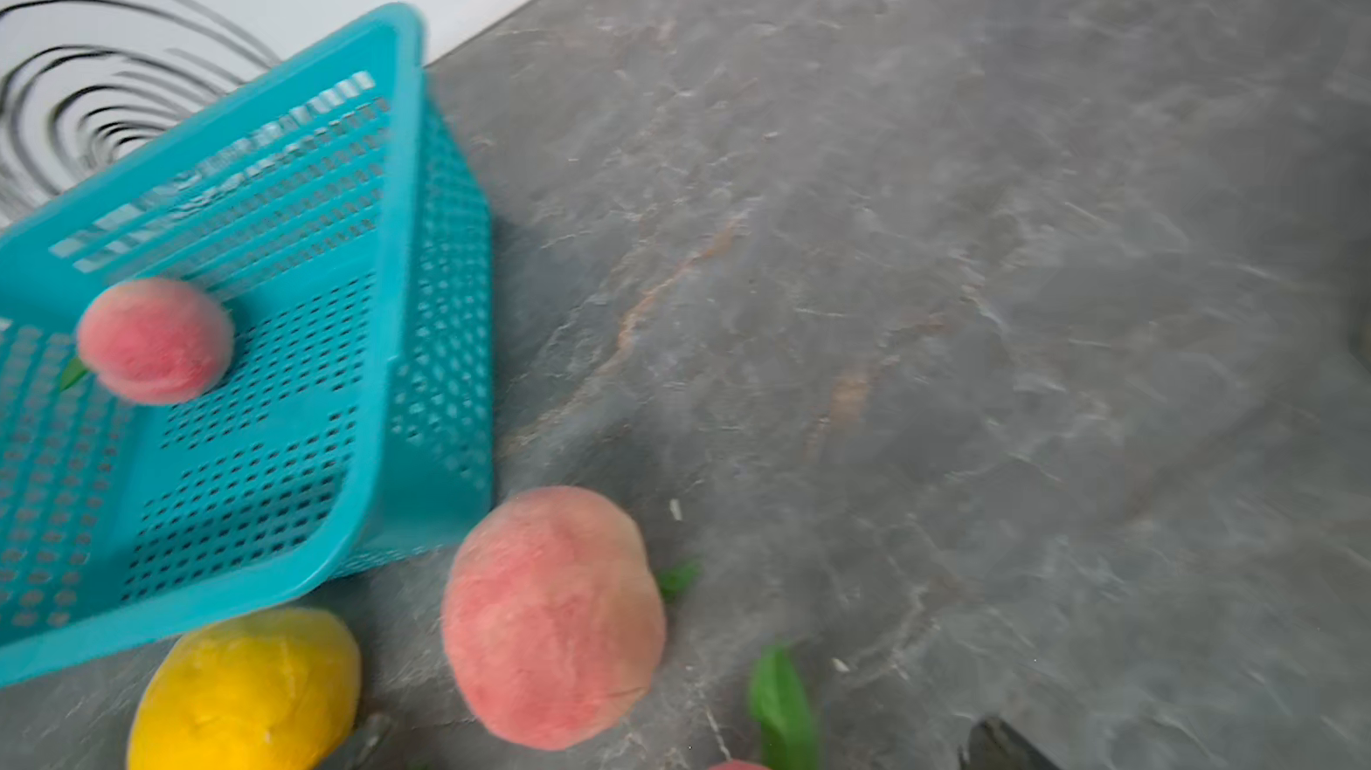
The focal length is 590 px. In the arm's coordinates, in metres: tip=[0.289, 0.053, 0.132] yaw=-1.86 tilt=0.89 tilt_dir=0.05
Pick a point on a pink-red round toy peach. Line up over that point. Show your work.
Pink-red round toy peach: at (550, 601)
Where the gripper would land: (847, 626)
Offset right in the picture ≈ -0.081 m
Offset up in the picture ≈ 0.008 m
Picture right, in the arm's axes = (cos(yaw), sin(yaw)) = (cos(-1.86), sin(-1.86)) = (-0.285, -0.958)
Picture up, in the arm's axes = (-sin(yaw), cos(yaw)) = (0.958, -0.285)
Move = offset right × picture right + offset up × picture up = -0.081 × (-0.285, -0.958) + 0.008 × (0.958, -0.285) = (0.031, 0.075) m
New position = tip + move = (0.289, 0.053) + (0.031, 0.075) = (0.320, 0.128) m
Distance to move = √(0.031² + 0.075²) = 0.081 m
Already lined up (within 0.02 m)? 0.081 ≥ 0.02, so no
